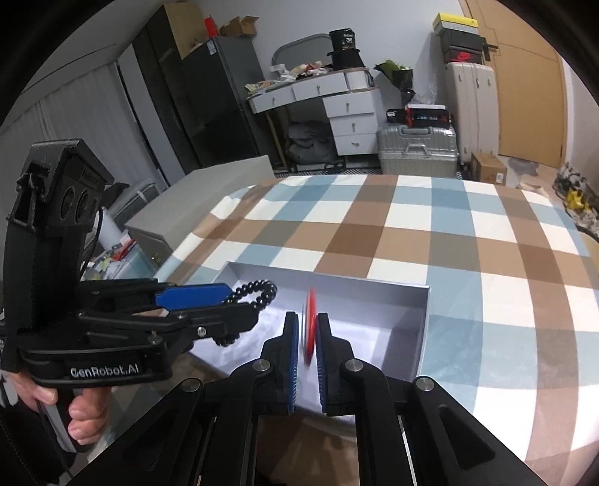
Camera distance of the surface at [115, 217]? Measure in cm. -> 116
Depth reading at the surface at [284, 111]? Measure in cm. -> 183
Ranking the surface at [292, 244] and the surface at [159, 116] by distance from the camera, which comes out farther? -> surface at [159, 116]
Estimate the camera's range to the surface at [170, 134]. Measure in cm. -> 210
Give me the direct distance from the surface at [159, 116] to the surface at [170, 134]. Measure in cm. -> 30
